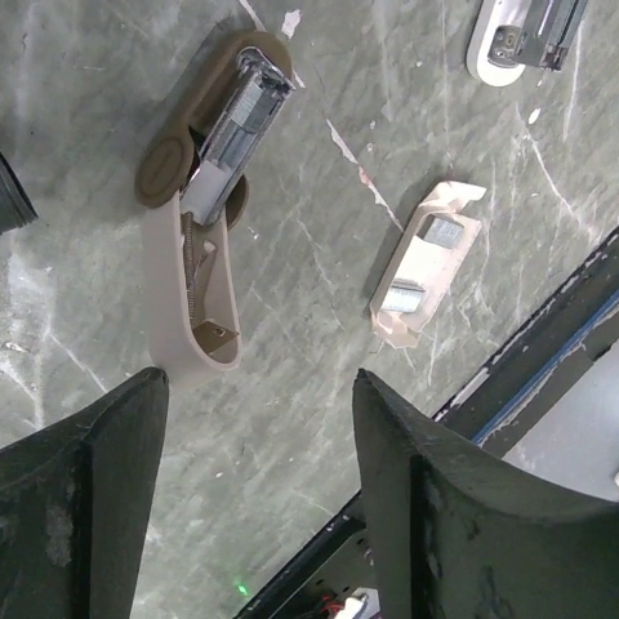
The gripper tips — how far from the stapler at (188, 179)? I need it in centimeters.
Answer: 6.4 centimeters
